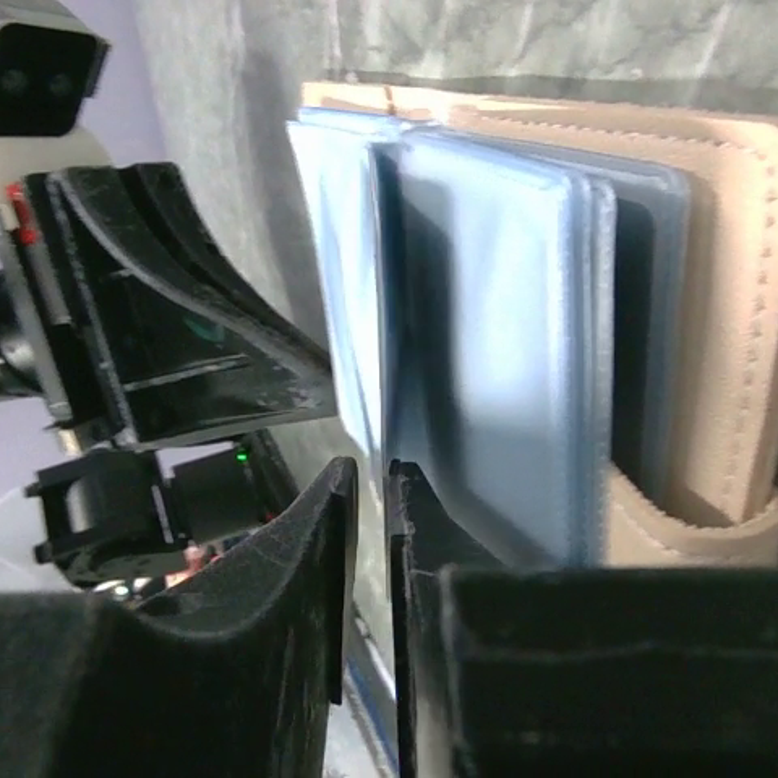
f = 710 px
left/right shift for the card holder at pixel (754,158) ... Right 0.04 metres.
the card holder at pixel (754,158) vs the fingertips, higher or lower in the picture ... Higher.
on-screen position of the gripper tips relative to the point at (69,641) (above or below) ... Above.
